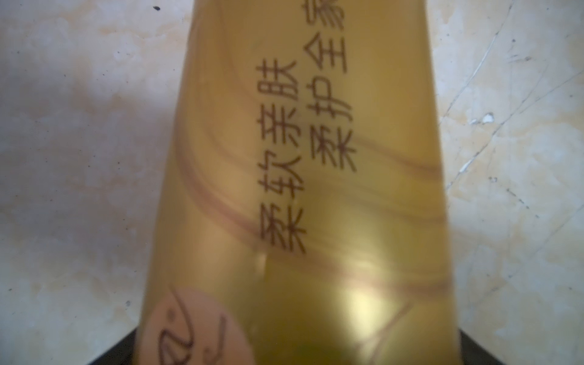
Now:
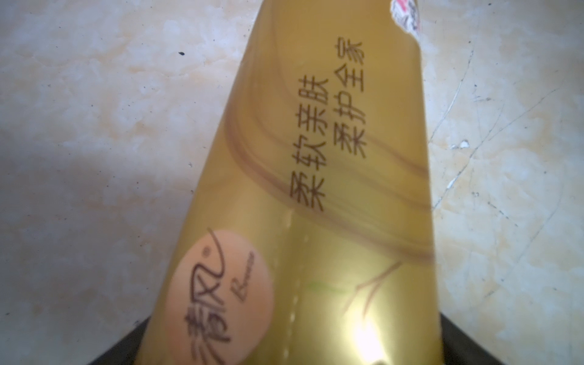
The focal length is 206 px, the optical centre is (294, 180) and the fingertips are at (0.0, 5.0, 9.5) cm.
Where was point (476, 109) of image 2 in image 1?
[510, 72]
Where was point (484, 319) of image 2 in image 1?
[483, 316]
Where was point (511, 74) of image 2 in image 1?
[565, 23]
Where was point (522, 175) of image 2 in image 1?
[555, 157]
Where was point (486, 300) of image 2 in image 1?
[488, 296]
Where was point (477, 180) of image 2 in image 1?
[498, 163]
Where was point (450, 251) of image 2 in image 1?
[455, 243]
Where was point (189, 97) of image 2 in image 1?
[167, 63]
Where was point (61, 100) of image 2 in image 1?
[32, 70]
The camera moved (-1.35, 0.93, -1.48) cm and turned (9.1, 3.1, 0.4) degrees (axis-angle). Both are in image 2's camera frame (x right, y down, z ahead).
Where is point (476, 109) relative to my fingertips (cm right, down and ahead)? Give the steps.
Same point in image 1: (510, 72)
Lens distortion: small
Without the rotation = (510, 72) rotated by (-9.1, -3.1, -0.4) degrees = (475, 114)
Parallax in y = 114 − 109 = 5 px, too small to triangulate
Estimated depth ≈ 15.9 cm
Right of the camera ≈ 14.1 cm
Down from the camera ≈ -5.2 cm
From the fingertips = (right, down, depth) − fingertips = (14.1, -5.2, 15.9) − (0.0, 5.0, 9.5) = (14.1, -10.2, 6.4) cm
If I closed now, would that point be between the fingertips? no
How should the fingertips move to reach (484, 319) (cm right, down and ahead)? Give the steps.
Same point in image 1: (483, 316)
Lens distortion: small
Without the rotation = (483, 316) rotated by (-9.1, -3.1, -0.4) degrees = (486, 359)
Parallax in y = 359 − 319 = 40 px
Pixels from centre = 359 − 180 = 179 px
Depth = (focal length × move down − pixels from centre × move ahead) ÷ parallax = (206 × 0.93 − 179 × (-1.48)) ÷ 40 = (191.58 − (-264.92)) ÷ 40 = 456.5 ÷ 40 = 11.4 cm
Right of the camera ≈ 10.6 cm
Down from the camera ≈ 7.3 cm
From the fingertips = (right, down, depth) − fingertips = (10.6, 7.3, 11.4) − (0.0, 5.0, 9.5) = (10.6, 2.3, 1.9) cm
If I closed now, would that point be between the fingertips? no
